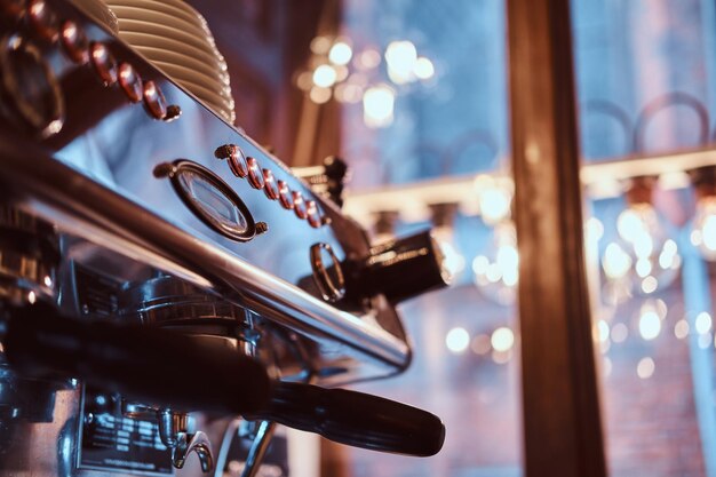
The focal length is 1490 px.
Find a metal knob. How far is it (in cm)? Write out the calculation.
Pixel: (403, 268)
Opposite edges: (353, 279), (444, 259)
Apparent size = sqrt((444 - 353)^2 + (279 - 259)^2) = 93 px
Actual size: about 6.3 cm
Depth = focal length * actual size / apparent size = 1490 * 6.3 / 93 = 100.9 cm
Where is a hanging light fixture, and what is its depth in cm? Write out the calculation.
Pixel: (641, 246)
Opposite edges: (638, 293), (644, 177)
Apparent size = sqrt((644 - 638)^2 + (293 - 177)^2) = 116 px
Actual size: about 16.3 cm
Depth = focal length * actual size / apparent size = 1490 * 16.3 / 116 = 209.4 cm
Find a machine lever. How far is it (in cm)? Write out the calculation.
Pixel: (356, 419)
Opposite edges: (246, 416), (443, 437)
Apparent size = sqrt((443 - 246)^2 + (437 - 416)^2) = 198 px
Actual size: about 11.0 cm
Depth = focal length * actual size / apparent size = 1490 * 11.0 / 198 = 82.8 cm
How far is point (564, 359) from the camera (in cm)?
162.6
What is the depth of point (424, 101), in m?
2.29
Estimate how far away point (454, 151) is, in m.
2.26
